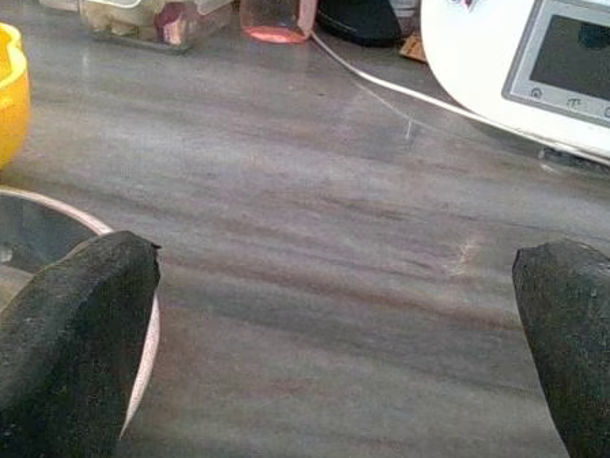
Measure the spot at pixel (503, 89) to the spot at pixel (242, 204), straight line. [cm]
My estimate is 21.6 cm.

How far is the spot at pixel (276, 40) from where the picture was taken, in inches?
I'd say 21.1 in.

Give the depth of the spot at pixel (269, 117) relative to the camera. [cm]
Roughly 38.1 cm from the viewpoint.

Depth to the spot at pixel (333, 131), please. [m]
Roughly 0.377 m.

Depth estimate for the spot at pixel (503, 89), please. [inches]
The depth is 15.1 in.

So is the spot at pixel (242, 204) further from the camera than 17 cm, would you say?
Yep

